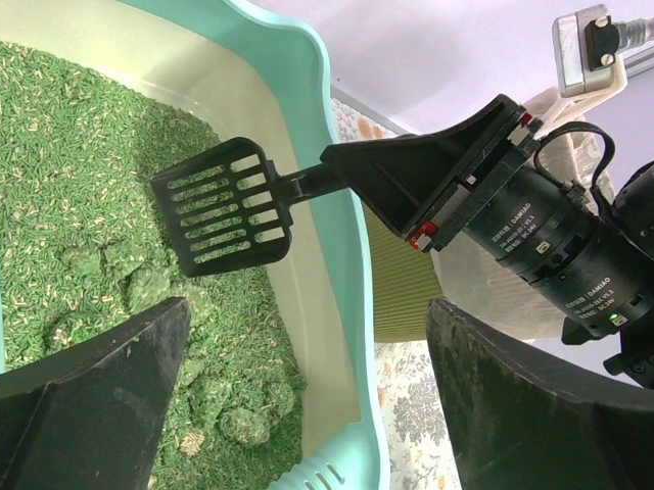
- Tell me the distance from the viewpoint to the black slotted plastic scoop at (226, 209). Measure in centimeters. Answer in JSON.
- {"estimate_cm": 35.5}
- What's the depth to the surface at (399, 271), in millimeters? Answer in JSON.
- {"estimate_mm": 516}
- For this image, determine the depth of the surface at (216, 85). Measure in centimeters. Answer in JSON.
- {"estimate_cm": 43.9}
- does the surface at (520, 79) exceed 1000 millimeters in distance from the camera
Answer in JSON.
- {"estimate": false}
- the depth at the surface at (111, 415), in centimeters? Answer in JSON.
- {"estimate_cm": 9.1}
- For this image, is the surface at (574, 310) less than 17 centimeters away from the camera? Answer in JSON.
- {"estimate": false}
